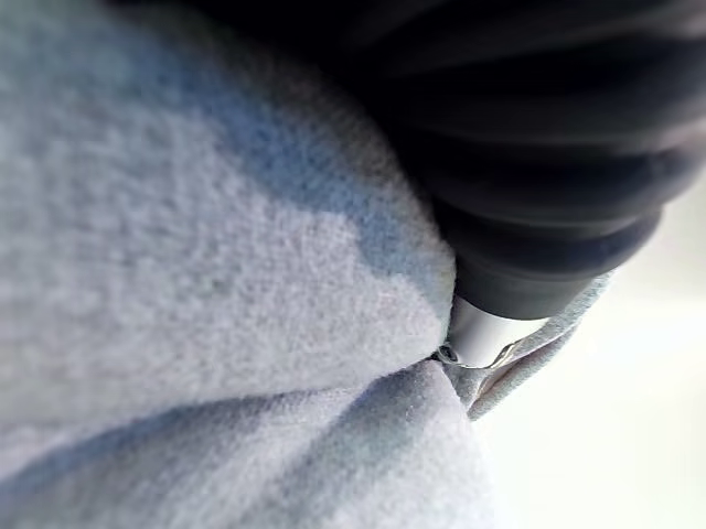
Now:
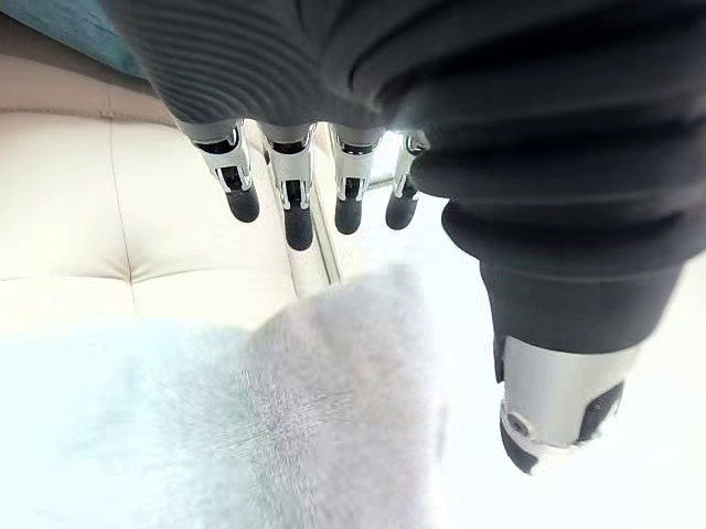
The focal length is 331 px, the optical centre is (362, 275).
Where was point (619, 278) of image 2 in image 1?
on the gripper
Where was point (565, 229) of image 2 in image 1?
on the gripper
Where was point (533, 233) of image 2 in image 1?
on the gripper
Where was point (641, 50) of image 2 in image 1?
on the gripper
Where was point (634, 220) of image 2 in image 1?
on the gripper
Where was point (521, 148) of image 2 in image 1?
on the gripper
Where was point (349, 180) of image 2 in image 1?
moved
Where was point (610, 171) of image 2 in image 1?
on the gripper
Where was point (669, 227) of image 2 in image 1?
on the gripper
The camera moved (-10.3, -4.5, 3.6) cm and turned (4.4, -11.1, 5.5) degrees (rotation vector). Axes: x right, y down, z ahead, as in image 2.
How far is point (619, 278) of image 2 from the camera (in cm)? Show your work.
In image 1: it moves with the camera, so can't triangulate
Depth: about 5.5 cm
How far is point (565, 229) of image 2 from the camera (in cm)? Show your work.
In image 1: it moves with the camera, so can't triangulate
Depth: about 5.4 cm
